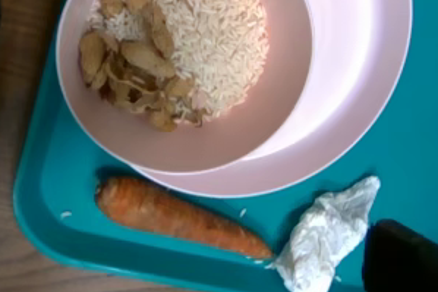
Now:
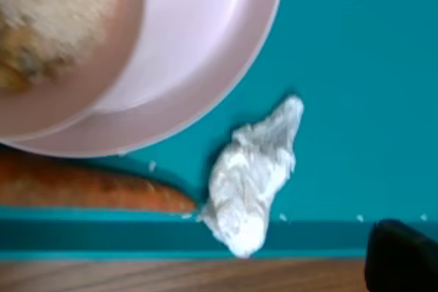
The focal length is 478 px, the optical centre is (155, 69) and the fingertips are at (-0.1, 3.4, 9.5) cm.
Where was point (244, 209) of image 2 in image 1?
[318, 266]
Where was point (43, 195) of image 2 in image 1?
[159, 223]
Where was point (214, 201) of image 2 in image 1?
[293, 254]
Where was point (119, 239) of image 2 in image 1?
[201, 273]
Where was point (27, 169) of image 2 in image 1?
[150, 197]
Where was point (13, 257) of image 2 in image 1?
[105, 271]
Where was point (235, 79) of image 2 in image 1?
[339, 154]
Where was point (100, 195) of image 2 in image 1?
[203, 232]
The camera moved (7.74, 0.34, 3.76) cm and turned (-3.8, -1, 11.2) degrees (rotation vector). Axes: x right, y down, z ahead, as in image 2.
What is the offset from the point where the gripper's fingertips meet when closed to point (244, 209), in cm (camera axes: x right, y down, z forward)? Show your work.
In image 1: (318, 266)
Lens distortion: small
Corrected for the turn = (318, 266) rotated by (3.8, 1, -11.2) degrees = (355, 196)
Disparity in x = 355 - 244 = 111 px
Pixels from centre = 355 - 155 = 200 px
Depth = (focal length * move right - pixels from centre * move ahead) / disparity = (478 * 7.74 - 200 * 3.76) / 111 = (3699.72 - 752) / 111 = 2947.72 / 111 = 26.6 cm
Right of the camera = (x - centre x) * depth / focal length = (244 - 155) * 26.6 / 478 = 5.0 cm
Down from the camera = (y - centre y) * depth / focal length = (209 - 69) * 26.6 / 478 = 7.8 cm
Offset = (right, down, depth) - fingertips = (5.0, 7.8, 26.6) - (-0.1, 3.4, 9.5) = (5.1, 4.4, 17.1) cm
Would the fingertips close on that exact spot? no
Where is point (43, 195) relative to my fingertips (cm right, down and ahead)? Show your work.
In image 1: (159, 223)
Lens distortion: small
Corrected for the turn = (159, 223) rotated by (3.8, 1, -11.2) degrees = (193, 185)
Disparity in x = 193 - 43 = 150 px
Pixels from centre = 193 - 155 = 38 px
Depth = (focal length * move right - pixels from centre * move ahead) / disparity = (478 * 7.74 - 38 * 3.76) / 150 = (3699.72 - 142.88) / 150 = 3556.84 / 150 = 23.7 cm
Right of the camera = (x - centre x) * depth / focal length = (43 - 155) * 23.7 / 478 = -5.6 cm
Down from the camera = (y - centre y) * depth / focal length = (195 - 69) * 23.7 / 478 = 6.2 cm
Offset = (right, down, depth) - fingertips = (-5.6, 6.2, 23.7) - (-0.1, 3.4, 9.5) = (-5.5, 2.8, 14.2) cm
Would the fingertips close on that exact spot? no
